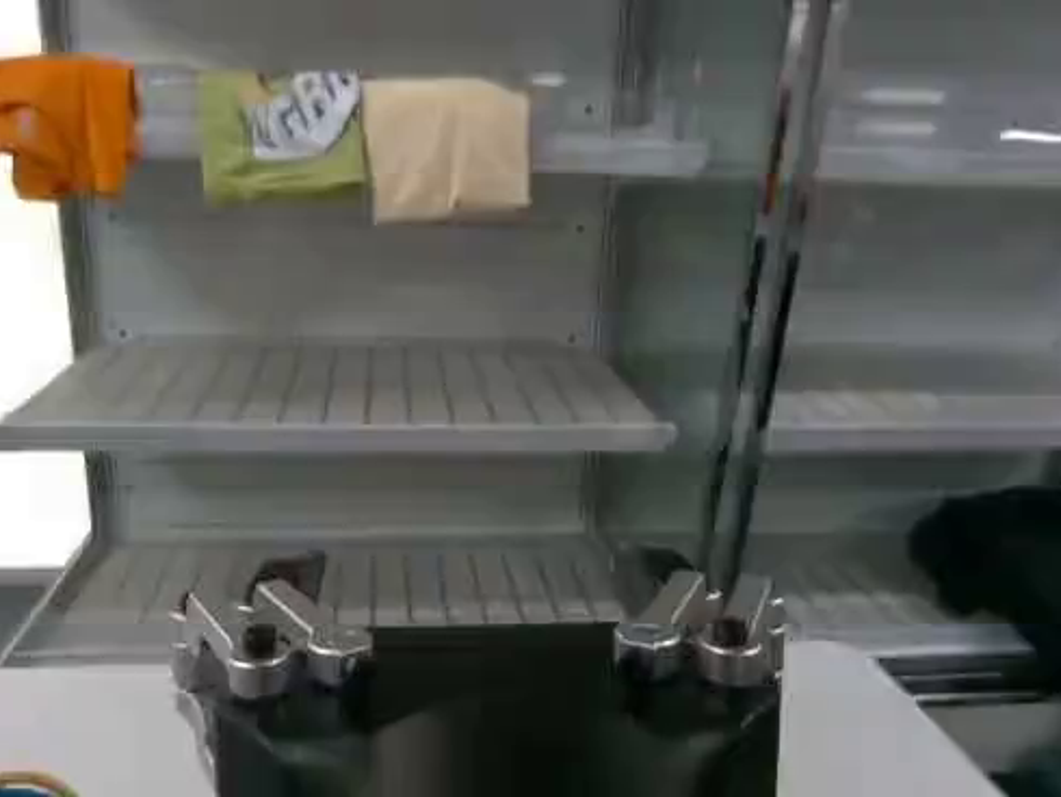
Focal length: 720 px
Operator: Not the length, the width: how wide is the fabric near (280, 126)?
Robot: That'd be about 17.9 centimeters.
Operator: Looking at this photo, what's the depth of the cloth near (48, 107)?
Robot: Maybe 78.0 centimeters.
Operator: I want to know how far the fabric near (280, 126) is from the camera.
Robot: 81.6 centimeters or so.
